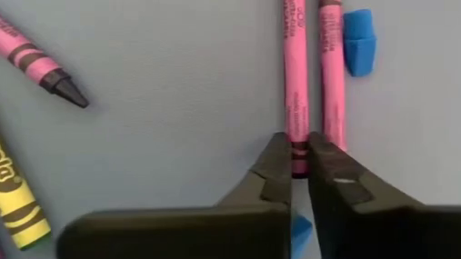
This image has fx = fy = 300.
Q: With respect to the gripper, is the yellow crayon located on the left or on the right?
A: Left.
Q: Quick one: depth of the yellow crayon?
A: 7.9 cm.
